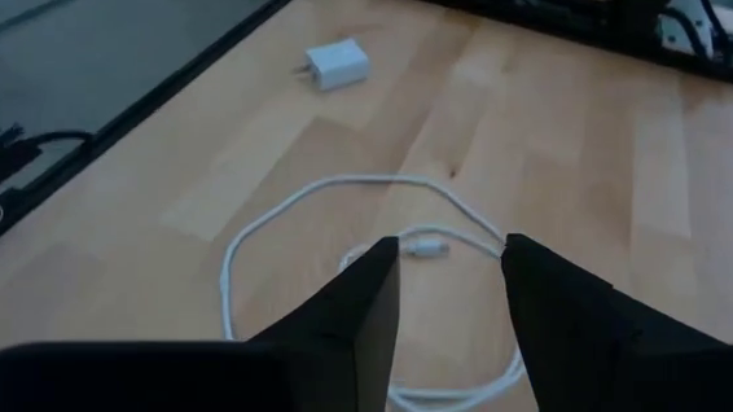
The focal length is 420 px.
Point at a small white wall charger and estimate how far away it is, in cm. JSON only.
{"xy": [337, 65], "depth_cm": 35.4}
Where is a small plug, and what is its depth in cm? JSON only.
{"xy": [426, 250], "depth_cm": 26.8}
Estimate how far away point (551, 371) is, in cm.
7.8
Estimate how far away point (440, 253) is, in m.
0.269
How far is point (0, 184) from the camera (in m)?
0.263
